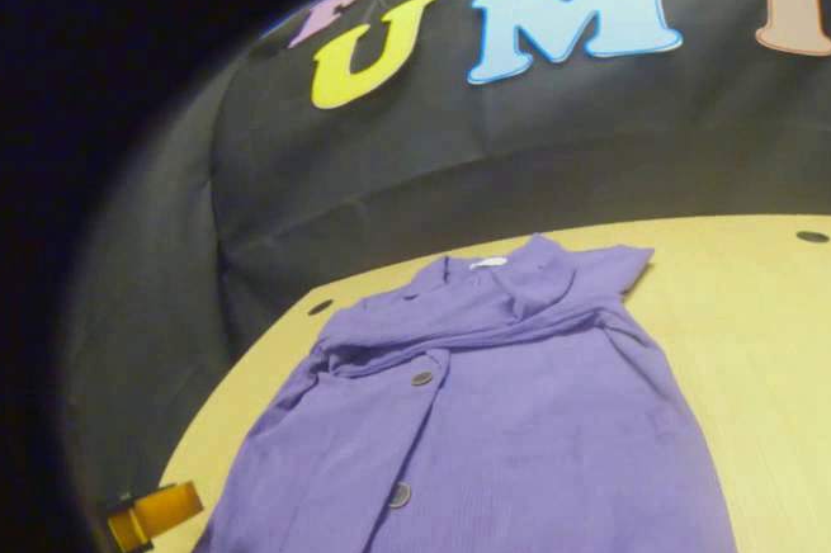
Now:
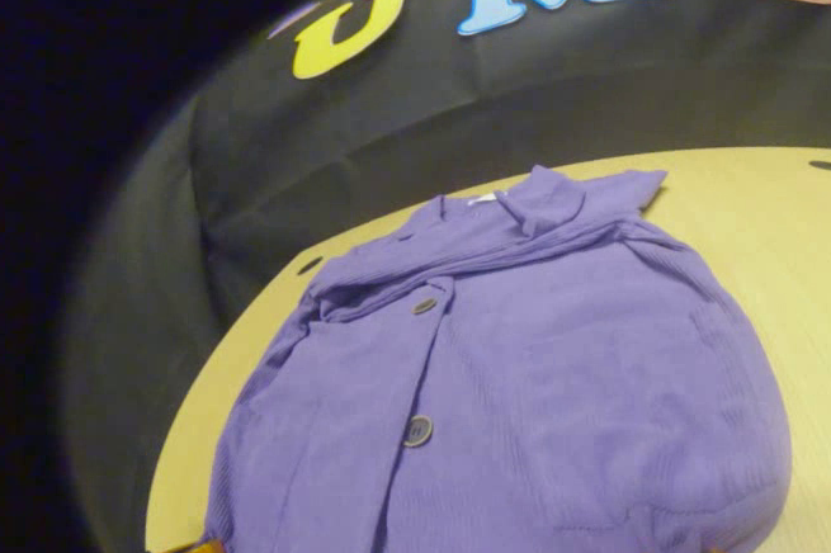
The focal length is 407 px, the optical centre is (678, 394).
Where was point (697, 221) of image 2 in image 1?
[676, 299]
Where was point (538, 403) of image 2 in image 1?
[509, 486]
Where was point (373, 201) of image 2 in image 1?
[383, 247]
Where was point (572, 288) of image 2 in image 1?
[549, 374]
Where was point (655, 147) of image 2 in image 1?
[649, 215]
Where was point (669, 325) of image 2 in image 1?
[628, 419]
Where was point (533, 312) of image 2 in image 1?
[513, 396]
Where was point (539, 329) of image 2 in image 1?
[516, 414]
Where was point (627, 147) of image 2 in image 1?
[624, 213]
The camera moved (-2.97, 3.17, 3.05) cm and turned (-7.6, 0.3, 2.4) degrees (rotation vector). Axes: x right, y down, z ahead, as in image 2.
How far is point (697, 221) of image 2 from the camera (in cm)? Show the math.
In image 1: (676, 299)
Lens distortion: too large to triangulate
Depth ≈ 35.5 cm
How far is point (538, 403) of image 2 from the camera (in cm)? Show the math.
In image 1: (509, 486)
Lens distortion: too large to triangulate
Depth ≈ 20.6 cm
